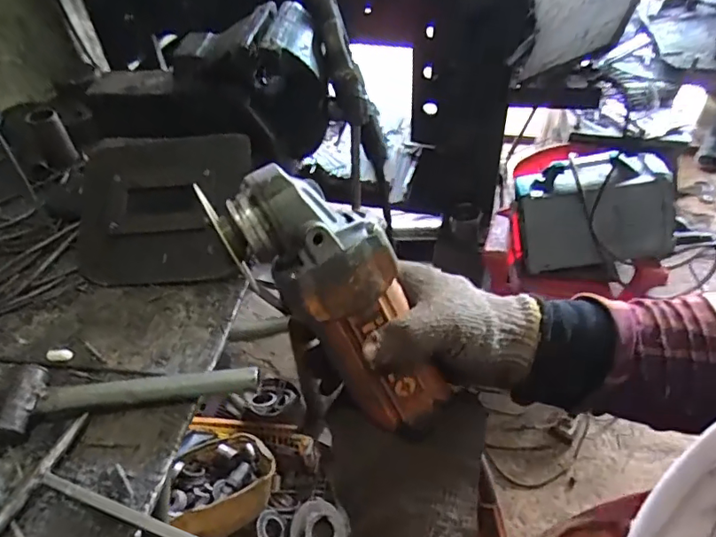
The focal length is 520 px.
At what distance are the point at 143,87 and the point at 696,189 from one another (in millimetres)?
2049

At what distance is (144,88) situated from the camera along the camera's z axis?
2.281 feet

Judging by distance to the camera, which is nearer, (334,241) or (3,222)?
(334,241)

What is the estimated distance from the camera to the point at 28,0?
1335 millimetres

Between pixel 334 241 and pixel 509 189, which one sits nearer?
pixel 334 241

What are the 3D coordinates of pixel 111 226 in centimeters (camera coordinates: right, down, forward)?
(-30.0, -5.1, 63.8)

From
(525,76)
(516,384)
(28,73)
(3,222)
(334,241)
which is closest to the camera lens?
(334,241)

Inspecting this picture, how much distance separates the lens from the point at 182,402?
0.507 metres

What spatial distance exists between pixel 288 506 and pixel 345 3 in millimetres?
1228

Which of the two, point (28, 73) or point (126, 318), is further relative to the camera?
point (28, 73)

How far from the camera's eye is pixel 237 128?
67.3cm

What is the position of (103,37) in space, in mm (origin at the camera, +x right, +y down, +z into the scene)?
(-734, -665, 1512)

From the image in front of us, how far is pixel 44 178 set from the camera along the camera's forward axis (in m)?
0.770

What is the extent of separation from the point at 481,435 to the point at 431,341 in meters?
0.084

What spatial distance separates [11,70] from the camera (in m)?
1.331

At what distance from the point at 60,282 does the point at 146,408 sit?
240 millimetres

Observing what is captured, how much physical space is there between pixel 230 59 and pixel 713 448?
1.970 feet

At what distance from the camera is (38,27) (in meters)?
1.375

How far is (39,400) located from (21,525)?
111 mm

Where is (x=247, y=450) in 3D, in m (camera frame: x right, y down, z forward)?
(-0.262, 0.432, 1.244)

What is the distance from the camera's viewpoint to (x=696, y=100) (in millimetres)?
2265

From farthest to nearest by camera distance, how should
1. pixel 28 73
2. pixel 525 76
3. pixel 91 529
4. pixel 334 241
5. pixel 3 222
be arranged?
pixel 28 73
pixel 525 76
pixel 3 222
pixel 91 529
pixel 334 241

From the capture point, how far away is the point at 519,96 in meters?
1.161
